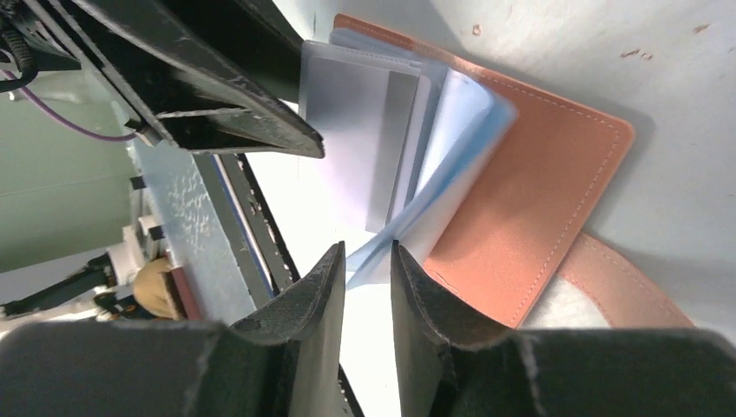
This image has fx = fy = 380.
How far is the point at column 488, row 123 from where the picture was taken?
Approx. 14.4 centimeters
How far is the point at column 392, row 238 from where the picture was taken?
Approx. 15.5 centimeters
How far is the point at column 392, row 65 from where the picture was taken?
Approx. 15.9 centimeters
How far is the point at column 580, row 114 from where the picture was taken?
Approx. 12.7 centimeters
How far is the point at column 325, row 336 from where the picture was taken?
Approx. 8.7 centimeters
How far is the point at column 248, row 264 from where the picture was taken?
Approx. 41.3 centimeters
